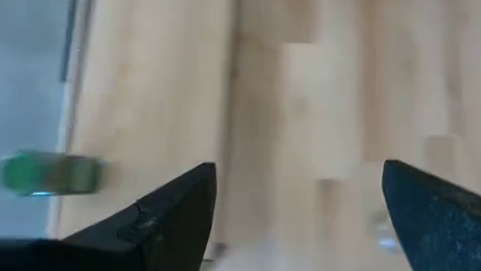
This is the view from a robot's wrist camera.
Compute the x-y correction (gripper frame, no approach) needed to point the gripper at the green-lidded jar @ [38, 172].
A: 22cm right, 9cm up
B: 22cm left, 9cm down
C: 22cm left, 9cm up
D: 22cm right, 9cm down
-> B
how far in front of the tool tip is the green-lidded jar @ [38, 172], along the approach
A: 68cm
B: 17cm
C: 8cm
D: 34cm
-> B
